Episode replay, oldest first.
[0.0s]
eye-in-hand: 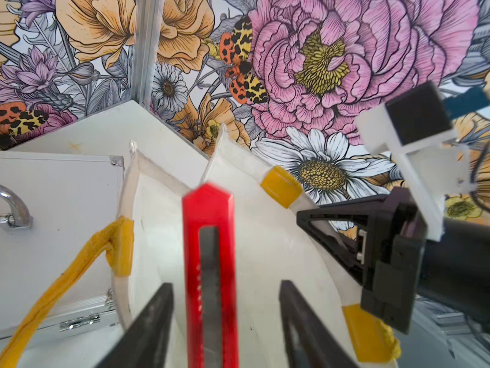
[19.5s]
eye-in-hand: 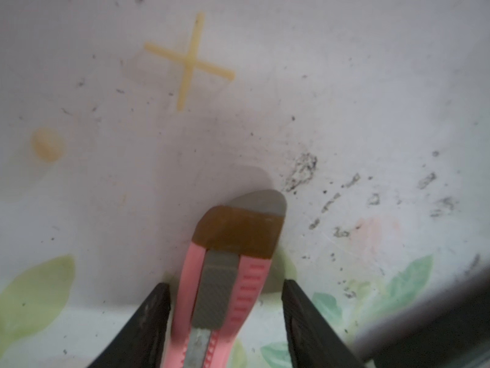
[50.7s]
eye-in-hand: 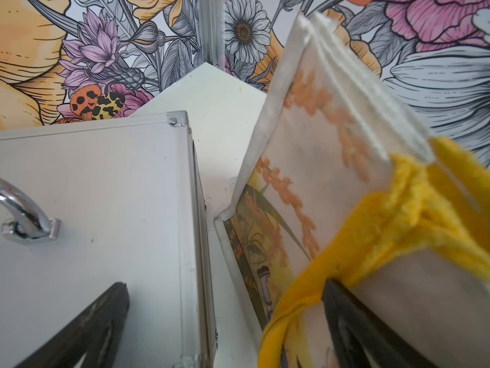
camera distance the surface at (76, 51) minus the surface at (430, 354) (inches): 7.8
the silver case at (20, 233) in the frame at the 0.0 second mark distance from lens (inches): 6.6
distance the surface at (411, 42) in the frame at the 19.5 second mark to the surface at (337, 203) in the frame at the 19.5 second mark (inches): 2.5
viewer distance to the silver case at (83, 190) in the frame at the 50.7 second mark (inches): 4.9
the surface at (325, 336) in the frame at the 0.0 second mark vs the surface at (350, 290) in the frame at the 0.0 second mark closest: surface at (325, 336) in the frame at the 0.0 second mark
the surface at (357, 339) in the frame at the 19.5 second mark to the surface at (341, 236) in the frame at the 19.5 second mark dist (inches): 2.3
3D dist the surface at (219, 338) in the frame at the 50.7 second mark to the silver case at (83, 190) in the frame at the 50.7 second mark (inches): 7.9
